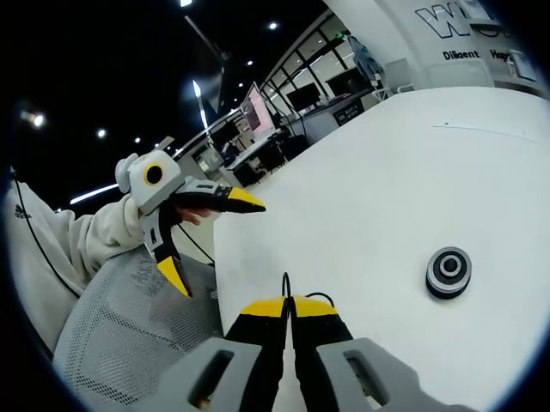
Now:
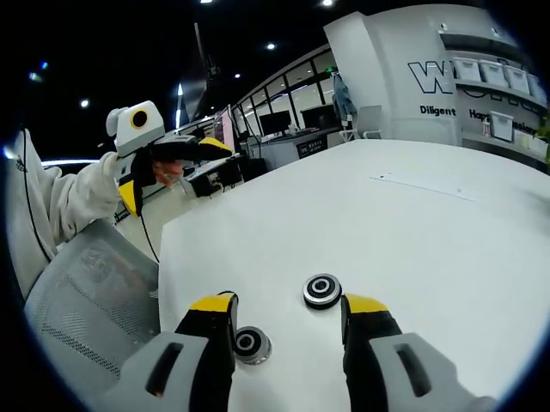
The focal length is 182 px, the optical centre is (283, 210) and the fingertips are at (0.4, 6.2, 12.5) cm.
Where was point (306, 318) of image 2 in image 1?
[434, 313]
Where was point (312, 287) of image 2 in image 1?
[440, 269]
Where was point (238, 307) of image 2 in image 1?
[337, 310]
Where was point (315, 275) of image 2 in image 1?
[439, 251]
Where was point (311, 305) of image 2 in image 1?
[438, 295]
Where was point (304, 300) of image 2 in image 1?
[428, 289]
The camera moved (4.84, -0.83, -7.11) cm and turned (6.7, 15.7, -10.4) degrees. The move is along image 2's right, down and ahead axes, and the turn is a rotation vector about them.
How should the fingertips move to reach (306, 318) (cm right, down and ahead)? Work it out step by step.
In image 1: (434, 313)
Lens distortion: too large to triangulate
Depth by eye: about 17.2 cm
Right of the camera: about 2.6 cm
Down from the camera: about 11.7 cm
From the fingertips = (right, down, depth) - fingertips = (2.6, 11.7, 17.2) - (0.4, 6.2, 12.5) = (2.2, 5.5, 4.7) cm
Between the fingers? no
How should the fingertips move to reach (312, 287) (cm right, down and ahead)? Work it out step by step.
In image 1: (440, 269)
Lens distortion: too large to triangulate
Depth by eye: about 18.5 cm
Right of the camera: about 3.2 cm
Down from the camera: about 8.4 cm
From the fingertips = (right, down, depth) - fingertips = (3.2, 8.4, 18.5) - (0.4, 6.2, 12.5) = (2.8, 2.2, 6.0) cm
Between the fingers? no
